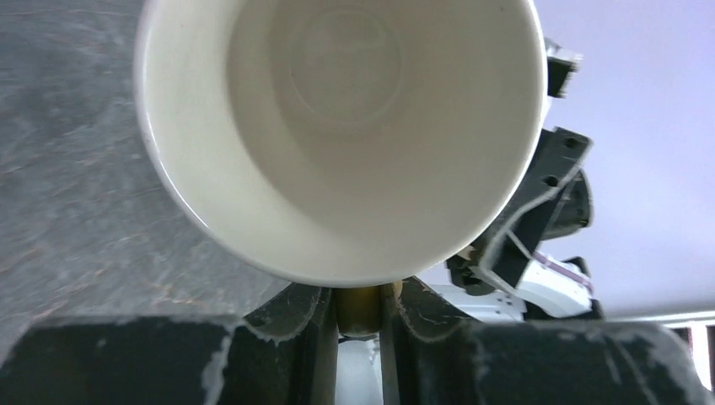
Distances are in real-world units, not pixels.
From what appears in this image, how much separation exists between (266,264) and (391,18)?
3.12 inches

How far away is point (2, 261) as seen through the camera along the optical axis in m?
0.22

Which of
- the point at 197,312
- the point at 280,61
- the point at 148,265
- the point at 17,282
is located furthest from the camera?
the point at 197,312

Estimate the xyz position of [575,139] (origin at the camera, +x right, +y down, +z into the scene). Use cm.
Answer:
(12.4, -3.7, 21.2)

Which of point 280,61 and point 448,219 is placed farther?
point 280,61

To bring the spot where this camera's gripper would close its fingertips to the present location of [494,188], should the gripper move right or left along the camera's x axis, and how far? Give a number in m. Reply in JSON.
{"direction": "right", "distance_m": 0.032}

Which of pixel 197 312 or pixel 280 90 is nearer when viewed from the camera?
pixel 280 90

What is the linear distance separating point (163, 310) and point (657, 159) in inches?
32.84

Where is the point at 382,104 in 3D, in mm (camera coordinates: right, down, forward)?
(6, -32, 116)

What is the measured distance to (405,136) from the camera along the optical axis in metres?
0.11

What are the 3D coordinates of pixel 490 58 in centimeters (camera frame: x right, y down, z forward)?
(3.0, -3.4, 8.5)

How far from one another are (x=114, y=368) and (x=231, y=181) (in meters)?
0.06

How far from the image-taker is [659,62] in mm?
637

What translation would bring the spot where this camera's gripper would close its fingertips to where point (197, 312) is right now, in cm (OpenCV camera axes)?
(-16.4, 9.0, 21.4)

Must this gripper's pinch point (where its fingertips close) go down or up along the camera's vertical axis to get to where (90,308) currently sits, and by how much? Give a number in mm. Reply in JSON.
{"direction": "down", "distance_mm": 58}

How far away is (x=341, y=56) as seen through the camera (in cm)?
11.3

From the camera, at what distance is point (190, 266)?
14.40 inches

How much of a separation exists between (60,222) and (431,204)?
28.3 cm

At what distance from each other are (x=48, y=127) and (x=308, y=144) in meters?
0.26

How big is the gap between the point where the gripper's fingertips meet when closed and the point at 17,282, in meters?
0.23

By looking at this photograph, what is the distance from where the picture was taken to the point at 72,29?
291mm

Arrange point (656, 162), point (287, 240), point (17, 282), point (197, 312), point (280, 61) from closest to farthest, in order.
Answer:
point (287, 240) → point (280, 61) → point (17, 282) → point (197, 312) → point (656, 162)

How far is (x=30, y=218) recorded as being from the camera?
0.24 metres

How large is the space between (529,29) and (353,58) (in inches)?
2.18

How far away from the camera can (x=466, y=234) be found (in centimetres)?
8.0

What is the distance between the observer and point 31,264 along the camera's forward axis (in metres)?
0.23

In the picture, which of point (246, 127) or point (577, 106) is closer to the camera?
point (246, 127)
